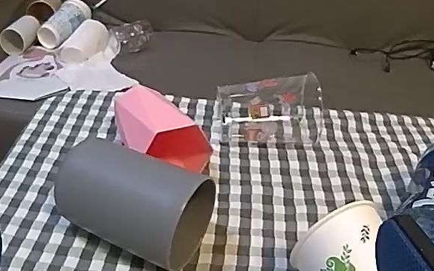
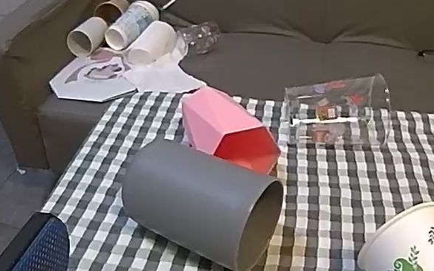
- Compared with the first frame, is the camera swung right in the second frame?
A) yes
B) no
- B
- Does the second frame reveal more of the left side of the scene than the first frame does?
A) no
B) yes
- B
